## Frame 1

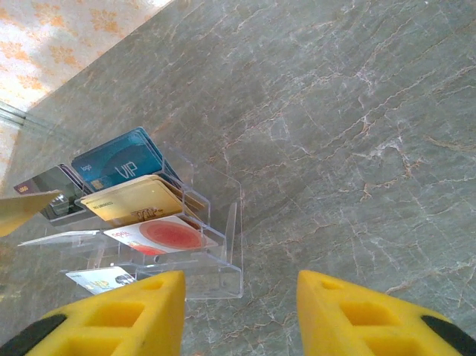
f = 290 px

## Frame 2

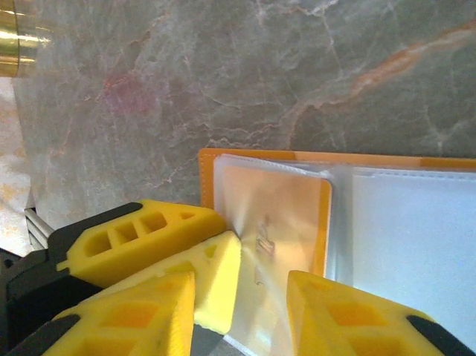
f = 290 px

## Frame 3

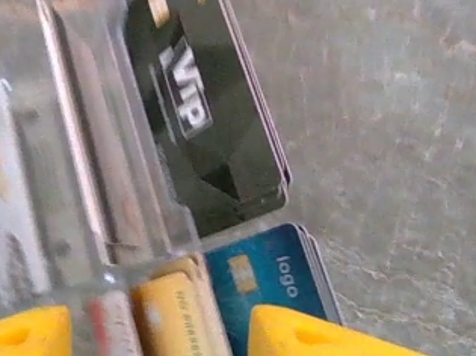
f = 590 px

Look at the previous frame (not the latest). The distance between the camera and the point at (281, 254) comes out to 0.118 m.
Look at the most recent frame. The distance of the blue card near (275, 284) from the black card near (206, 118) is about 0.055 m.
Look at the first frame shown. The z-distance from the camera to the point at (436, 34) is 0.222 m.
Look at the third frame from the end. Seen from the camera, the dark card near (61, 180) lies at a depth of 0.256 m.
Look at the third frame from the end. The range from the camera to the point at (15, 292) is 0.457 m.
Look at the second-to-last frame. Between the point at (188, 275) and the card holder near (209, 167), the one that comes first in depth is the point at (188, 275).
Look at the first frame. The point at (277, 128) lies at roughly 0.277 m from the camera.
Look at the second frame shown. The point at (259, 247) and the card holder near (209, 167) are 0.051 m apart.
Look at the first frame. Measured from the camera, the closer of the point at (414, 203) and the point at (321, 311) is the point at (321, 311).
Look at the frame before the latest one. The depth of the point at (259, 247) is 0.125 m.
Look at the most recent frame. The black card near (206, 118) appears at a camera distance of 0.189 m.
